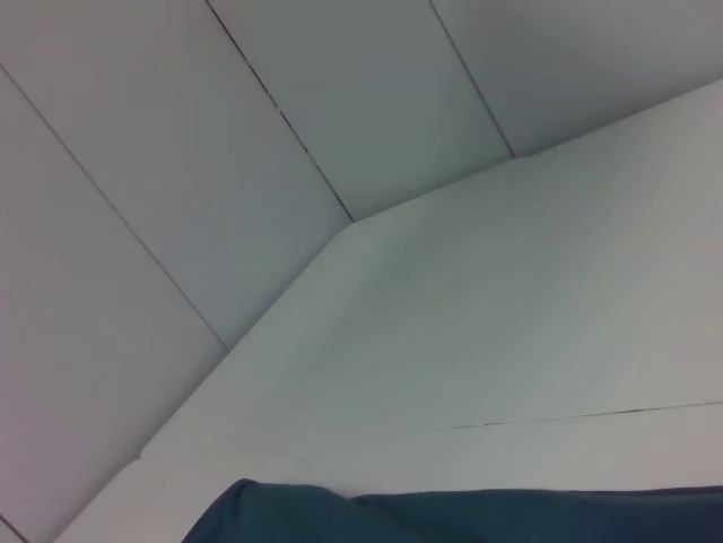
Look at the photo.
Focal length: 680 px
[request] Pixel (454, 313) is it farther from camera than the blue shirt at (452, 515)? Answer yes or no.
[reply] Yes.
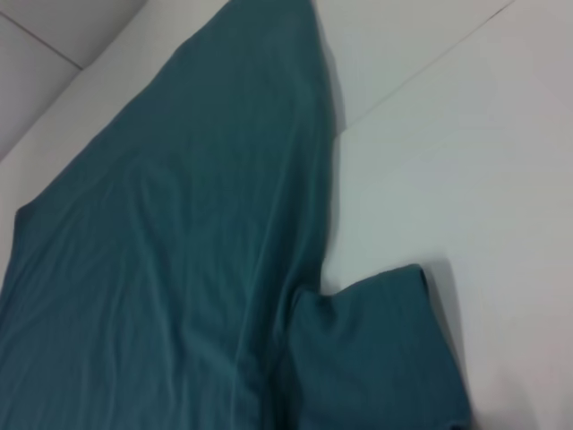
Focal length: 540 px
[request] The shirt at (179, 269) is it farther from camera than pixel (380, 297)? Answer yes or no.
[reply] Yes.
